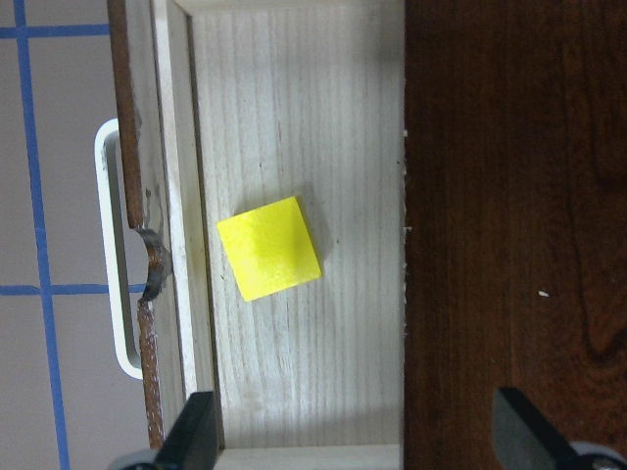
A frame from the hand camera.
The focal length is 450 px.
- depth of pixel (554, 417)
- About 23.4cm.
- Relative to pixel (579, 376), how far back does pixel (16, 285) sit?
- About 21.1cm.
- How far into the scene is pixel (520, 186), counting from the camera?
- About 21.9cm.
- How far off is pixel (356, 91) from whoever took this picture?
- About 29.9cm.
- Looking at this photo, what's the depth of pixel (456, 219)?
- About 22.1cm.
